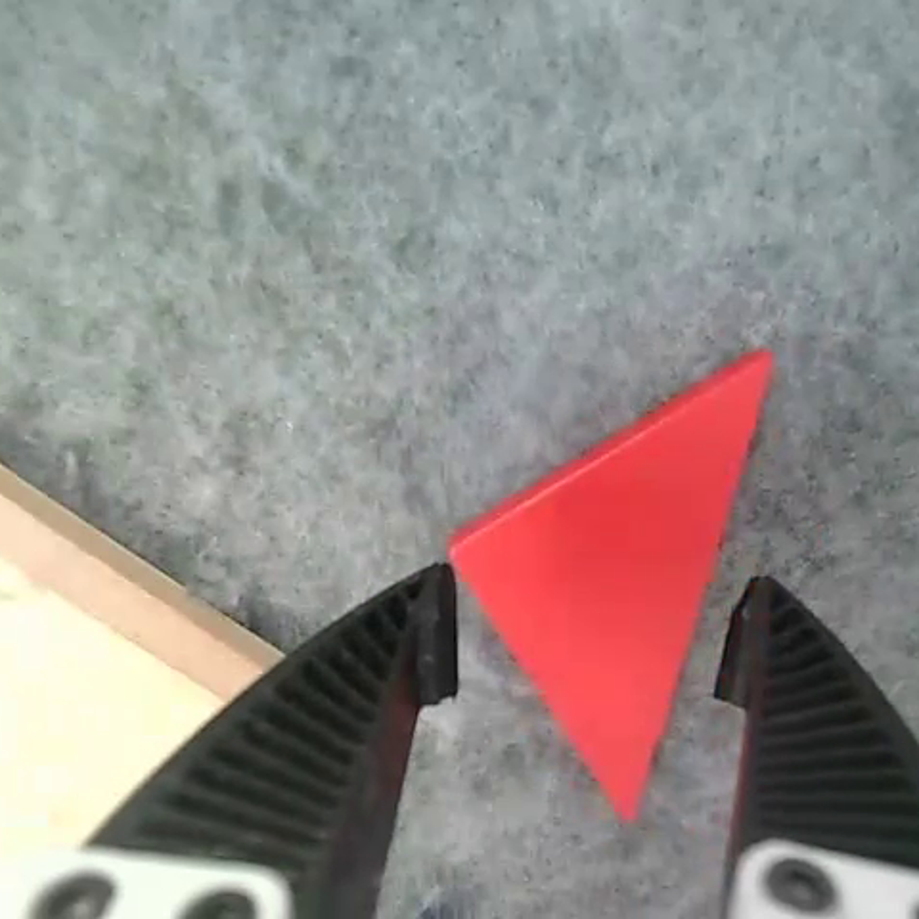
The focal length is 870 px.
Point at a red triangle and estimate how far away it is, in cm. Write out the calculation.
Pixel: (632, 556)
Edge pixels: (477, 519), (708, 588)
Size in the image = sqrt((708 - 477)^2 + (588 - 519)^2) = 241 px
Actual size ≈ 4.9 cm
Depth = focal length * actual size / size in the image = 870 * 4.9 / 241 = 17.7 cm
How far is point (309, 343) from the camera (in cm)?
15.9
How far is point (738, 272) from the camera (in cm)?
16.2
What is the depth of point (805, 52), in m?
0.15
